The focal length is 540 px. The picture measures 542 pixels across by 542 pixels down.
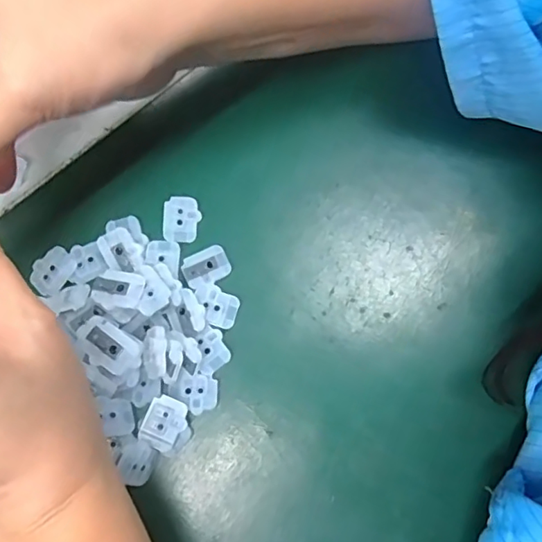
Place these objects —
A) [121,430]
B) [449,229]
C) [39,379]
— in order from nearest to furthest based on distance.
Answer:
[39,379], [121,430], [449,229]

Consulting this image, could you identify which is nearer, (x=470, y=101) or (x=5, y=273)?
(x=5, y=273)

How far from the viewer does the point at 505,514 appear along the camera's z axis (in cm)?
18.3

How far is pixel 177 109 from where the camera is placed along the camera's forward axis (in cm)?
26.7

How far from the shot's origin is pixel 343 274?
0.254 m

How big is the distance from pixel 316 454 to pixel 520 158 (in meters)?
0.174

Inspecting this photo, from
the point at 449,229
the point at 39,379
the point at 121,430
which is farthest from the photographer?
the point at 449,229

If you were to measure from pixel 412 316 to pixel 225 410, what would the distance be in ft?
0.314

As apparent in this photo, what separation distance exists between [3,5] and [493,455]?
249 millimetres

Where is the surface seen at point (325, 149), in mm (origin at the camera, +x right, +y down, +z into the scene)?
(27, -60, 266)

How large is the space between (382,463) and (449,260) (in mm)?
98

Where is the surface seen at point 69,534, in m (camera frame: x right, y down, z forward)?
(-0.066, 0.086, 0.175)

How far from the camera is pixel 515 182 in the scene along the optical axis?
0.265 m

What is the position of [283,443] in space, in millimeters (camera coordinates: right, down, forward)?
(5, 76, 235)

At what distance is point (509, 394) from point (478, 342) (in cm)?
2.5

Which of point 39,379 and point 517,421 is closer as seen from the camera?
point 39,379

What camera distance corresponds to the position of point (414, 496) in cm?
23.2

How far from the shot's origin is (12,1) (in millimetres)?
157

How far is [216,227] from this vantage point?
257 mm

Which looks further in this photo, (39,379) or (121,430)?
(121,430)

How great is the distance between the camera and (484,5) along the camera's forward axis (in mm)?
211

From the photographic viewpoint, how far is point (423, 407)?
24.0 cm

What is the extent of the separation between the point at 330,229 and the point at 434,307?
60mm
